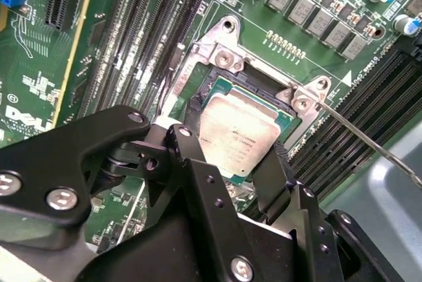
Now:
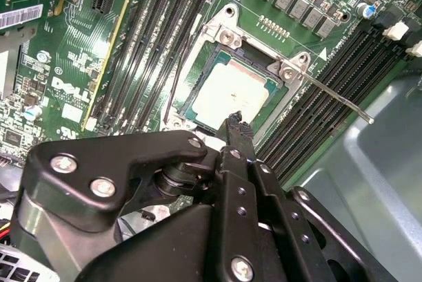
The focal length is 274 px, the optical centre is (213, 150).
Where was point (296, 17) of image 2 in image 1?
[316, 33]
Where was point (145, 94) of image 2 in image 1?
hidden
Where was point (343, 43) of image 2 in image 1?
[373, 66]
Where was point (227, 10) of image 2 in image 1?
[226, 24]
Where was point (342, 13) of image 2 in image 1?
[375, 28]
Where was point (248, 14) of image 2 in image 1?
[252, 29]
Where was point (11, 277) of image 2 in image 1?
out of view
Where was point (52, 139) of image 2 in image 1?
hidden
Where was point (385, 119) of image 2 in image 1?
out of view
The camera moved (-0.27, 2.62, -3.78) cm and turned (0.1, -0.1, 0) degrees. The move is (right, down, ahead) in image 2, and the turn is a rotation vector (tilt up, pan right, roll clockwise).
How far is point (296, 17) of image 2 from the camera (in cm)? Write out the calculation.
In image 1: (316, 33)
Lens distortion: small
Without the rotation = (316, 33) rotated by (-0.1, 0.1, 0) degrees = (316, 33)
Parallax in x = 316 - 296 = 20 px
Pixels from centre = 316 - 213 = 103 px
Depth = (focal length * move right - pixels from centre * move ahead) / parallax = (274 * (-0.27) - 103 * (-3.78)) / 20 = (-73.98 - (-389.34)) / 20 = 315.36 / 20 = 15.8 cm
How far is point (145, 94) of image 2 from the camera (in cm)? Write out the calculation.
In image 1: hidden, so can't triangulate
Estimated depth: about 19.0 cm
